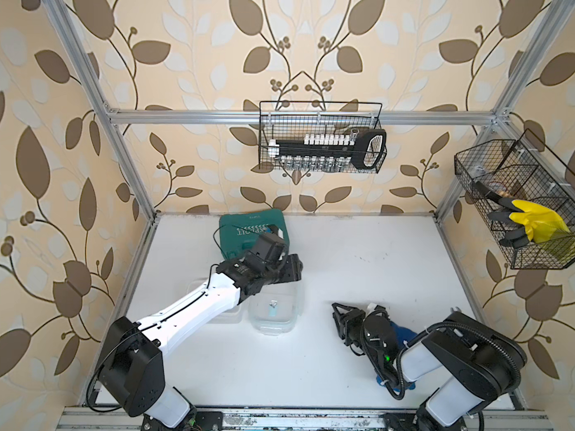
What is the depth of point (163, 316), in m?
0.477
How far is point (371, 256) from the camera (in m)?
1.101
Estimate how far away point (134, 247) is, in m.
1.180
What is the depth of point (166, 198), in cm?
121.7
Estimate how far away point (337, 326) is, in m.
0.875
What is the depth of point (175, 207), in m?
1.252
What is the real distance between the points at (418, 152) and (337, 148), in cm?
37.9
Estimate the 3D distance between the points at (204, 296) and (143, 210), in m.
0.841
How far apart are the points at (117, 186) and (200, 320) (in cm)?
75.3
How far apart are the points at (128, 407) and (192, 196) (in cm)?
88.8
